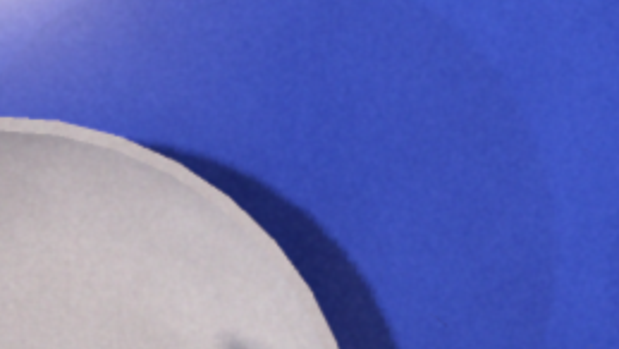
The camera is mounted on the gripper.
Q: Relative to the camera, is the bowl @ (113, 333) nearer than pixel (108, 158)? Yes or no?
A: no
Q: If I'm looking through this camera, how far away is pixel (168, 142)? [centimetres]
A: About 21.4 cm from the camera.
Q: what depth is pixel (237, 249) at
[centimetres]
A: I'd say 19.4 cm.
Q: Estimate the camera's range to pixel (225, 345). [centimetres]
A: I'd say 21.4 cm.
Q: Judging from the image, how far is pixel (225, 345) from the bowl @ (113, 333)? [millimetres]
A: About 30 mm, straight-line.
